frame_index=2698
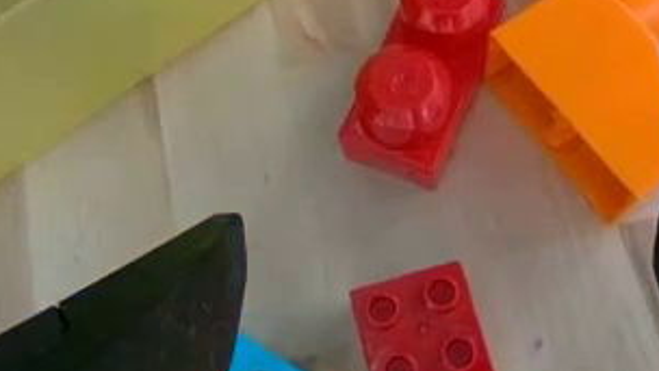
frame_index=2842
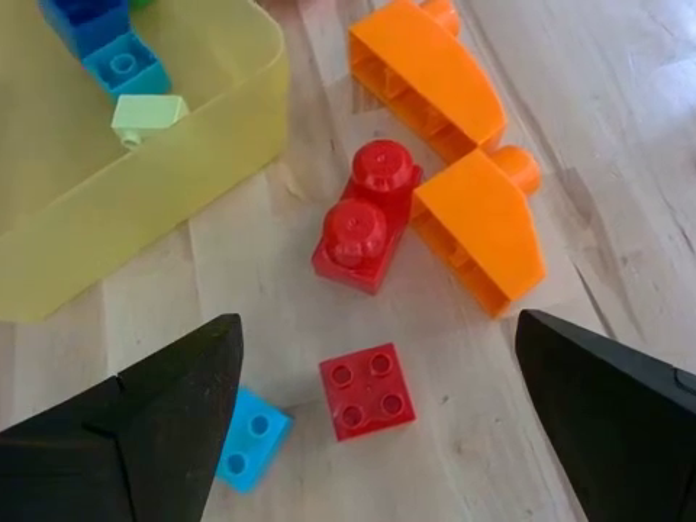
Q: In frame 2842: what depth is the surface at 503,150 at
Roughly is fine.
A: The depth of the surface at 503,150 is 0.22 meters.
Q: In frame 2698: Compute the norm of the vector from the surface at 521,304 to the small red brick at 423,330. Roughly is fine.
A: A string stretched from the surface at 521,304 to the small red brick at 423,330 would measure 0.04 meters.
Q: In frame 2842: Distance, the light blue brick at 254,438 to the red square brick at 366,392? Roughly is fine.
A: The light blue brick at 254,438 and the red square brick at 366,392 sit about 0.05 meters from each other.
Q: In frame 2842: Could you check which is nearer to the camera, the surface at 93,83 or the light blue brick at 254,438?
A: Between the surface at 93,83 and the light blue brick at 254,438, the lens is nearest to the light blue brick at 254,438.
